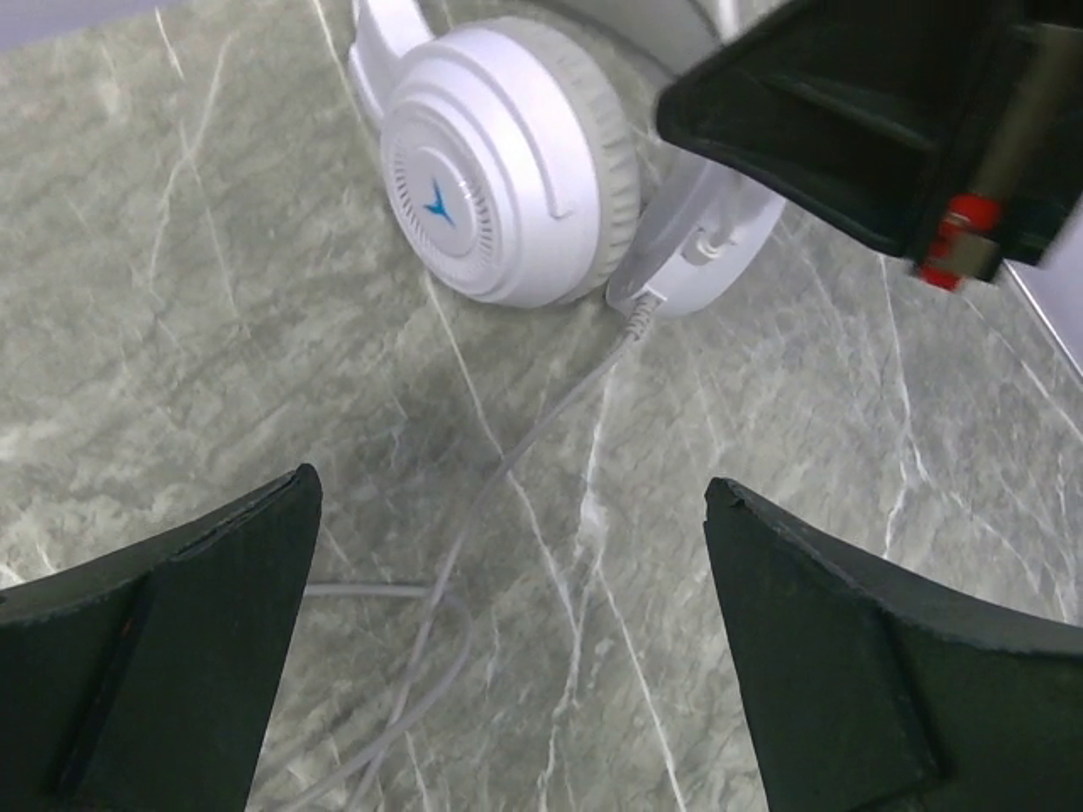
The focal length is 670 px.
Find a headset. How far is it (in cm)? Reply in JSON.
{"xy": [510, 161], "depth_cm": 20.6}
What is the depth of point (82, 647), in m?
0.07
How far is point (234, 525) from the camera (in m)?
0.10
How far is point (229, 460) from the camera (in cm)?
23.5
